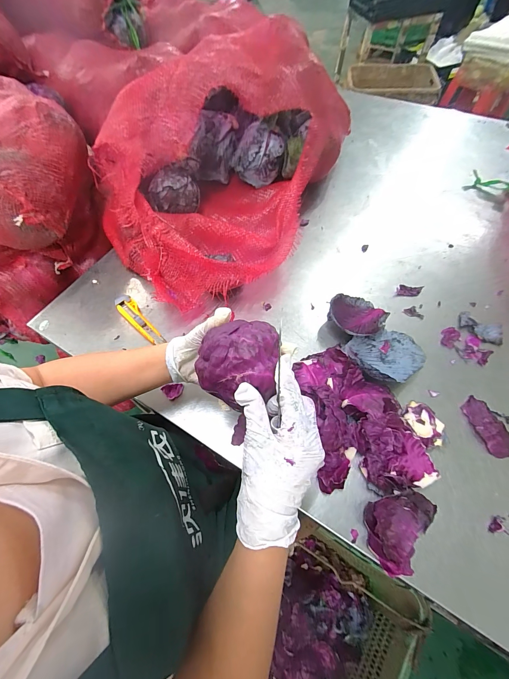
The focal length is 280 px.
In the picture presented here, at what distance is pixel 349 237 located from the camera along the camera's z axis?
2.312 feet

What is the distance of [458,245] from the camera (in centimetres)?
70.3

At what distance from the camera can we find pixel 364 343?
539 millimetres

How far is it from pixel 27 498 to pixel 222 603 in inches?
7.47

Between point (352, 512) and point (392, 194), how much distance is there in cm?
76.0

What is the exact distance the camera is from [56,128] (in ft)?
1.86

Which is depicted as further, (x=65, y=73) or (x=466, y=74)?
(x=466, y=74)

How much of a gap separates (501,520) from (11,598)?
21.66 inches

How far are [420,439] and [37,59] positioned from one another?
1.43m

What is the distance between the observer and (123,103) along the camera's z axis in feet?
1.96

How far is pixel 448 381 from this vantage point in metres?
0.51

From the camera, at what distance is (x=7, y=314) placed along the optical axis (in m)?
0.69

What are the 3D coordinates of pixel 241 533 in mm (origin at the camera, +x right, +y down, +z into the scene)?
(-13, 181, 245)

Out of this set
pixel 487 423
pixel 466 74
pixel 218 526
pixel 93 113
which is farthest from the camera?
pixel 466 74

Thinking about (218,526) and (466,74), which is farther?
(466,74)

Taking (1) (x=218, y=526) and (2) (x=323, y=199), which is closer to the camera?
(1) (x=218, y=526)

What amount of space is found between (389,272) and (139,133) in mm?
615

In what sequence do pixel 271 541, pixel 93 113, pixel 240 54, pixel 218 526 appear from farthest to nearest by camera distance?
pixel 93 113
pixel 240 54
pixel 218 526
pixel 271 541

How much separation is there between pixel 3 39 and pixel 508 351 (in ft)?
4.73

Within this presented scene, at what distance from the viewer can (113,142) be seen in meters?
0.58

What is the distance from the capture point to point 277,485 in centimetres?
24.1

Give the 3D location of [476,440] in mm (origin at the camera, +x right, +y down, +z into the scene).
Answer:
(344, 163, 454)

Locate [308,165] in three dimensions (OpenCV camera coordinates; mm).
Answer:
(115, -385, 672)
